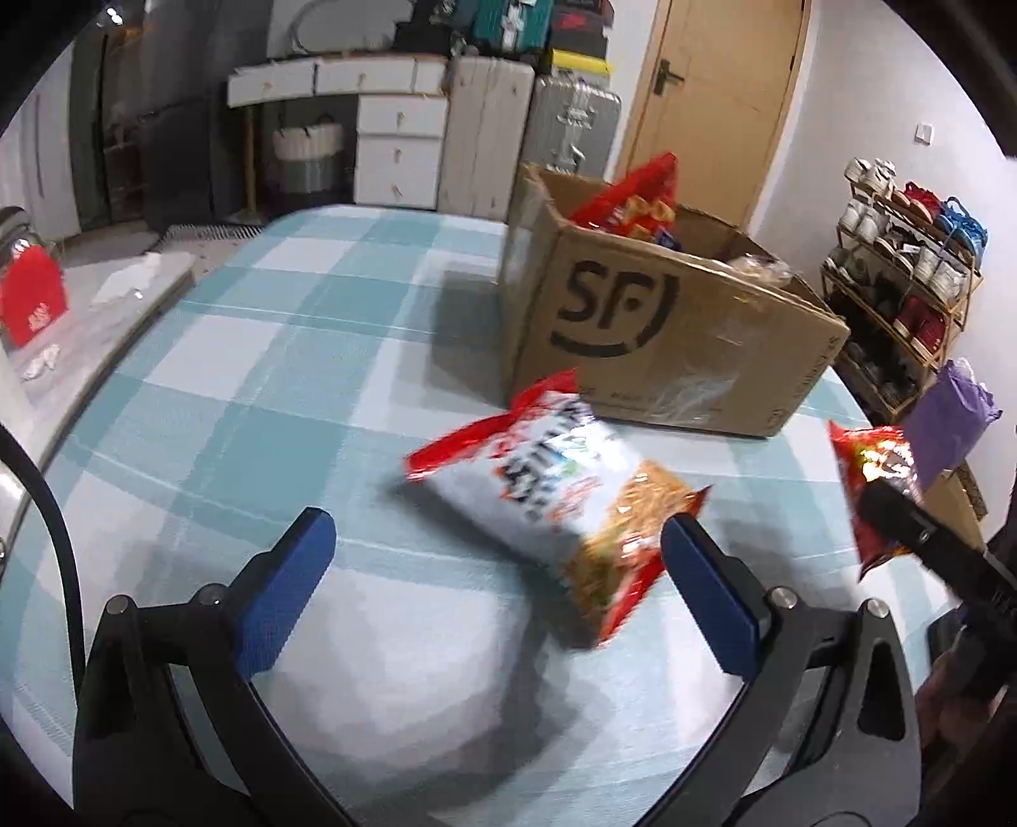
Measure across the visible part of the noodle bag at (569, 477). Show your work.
True size ~ 7.3 cm
Endpoints: (510, 546), (611, 429)
Size in pixels = sqrt((611 - 510)**2 + (546 - 429)**2) = 155 px
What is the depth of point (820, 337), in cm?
20.6
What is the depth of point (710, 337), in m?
0.21
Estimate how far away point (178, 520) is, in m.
0.15
